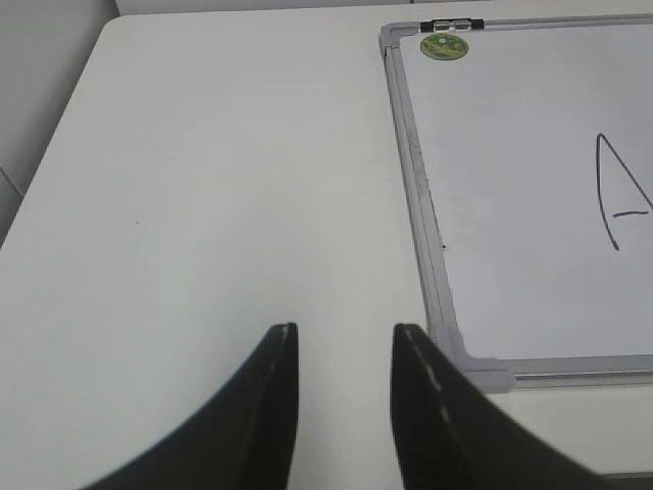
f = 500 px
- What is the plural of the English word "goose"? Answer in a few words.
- The plural is "geese".
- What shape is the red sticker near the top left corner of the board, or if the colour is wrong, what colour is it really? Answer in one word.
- Green
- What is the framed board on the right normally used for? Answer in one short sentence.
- It is used for writing or drawing on with markers that can be wiped off.
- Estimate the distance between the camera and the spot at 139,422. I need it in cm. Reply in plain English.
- The spot at 139,422 is at a depth of 31.9 cm.
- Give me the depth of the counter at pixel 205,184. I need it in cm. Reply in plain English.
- Judging by eye, the counter at pixel 205,184 is 45.7 cm from the camera.
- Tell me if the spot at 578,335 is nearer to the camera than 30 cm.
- No
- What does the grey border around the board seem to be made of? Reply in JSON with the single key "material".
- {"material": "plastic"}
